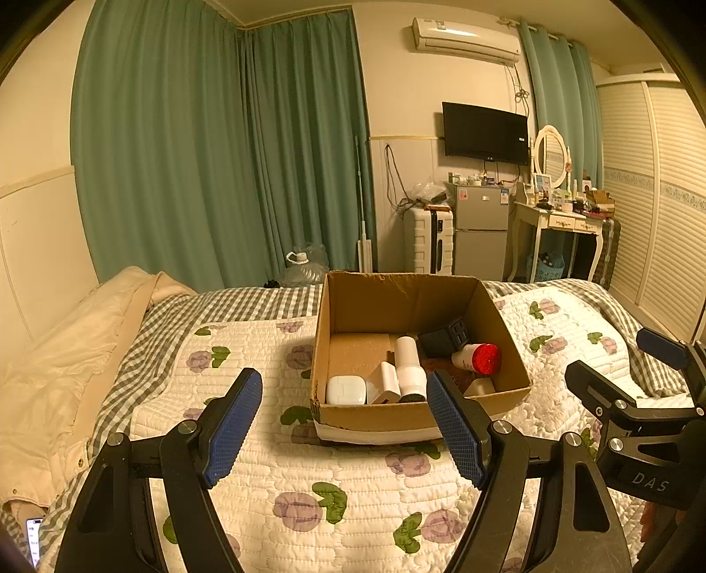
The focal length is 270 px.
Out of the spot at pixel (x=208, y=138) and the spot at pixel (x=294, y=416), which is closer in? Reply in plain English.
Of the spot at pixel (x=208, y=138) and the spot at pixel (x=294, y=416), nearest the camera position is the spot at pixel (x=294, y=416).
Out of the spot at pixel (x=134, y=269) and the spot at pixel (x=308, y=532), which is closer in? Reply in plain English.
Of the spot at pixel (x=134, y=269) and the spot at pixel (x=308, y=532), nearest the camera position is the spot at pixel (x=308, y=532).
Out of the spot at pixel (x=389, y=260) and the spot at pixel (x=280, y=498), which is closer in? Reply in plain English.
Of the spot at pixel (x=389, y=260) and the spot at pixel (x=280, y=498), nearest the camera position is the spot at pixel (x=280, y=498).
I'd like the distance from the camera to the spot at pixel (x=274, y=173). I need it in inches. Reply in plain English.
From the viewpoint of this photo, the spot at pixel (x=274, y=173) is 78.5 in away.
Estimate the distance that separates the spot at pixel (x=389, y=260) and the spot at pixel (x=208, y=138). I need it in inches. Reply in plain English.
Measured in 3D, the distance from the spot at pixel (x=389, y=260) to the spot at pixel (x=208, y=138) is 65.0 in.
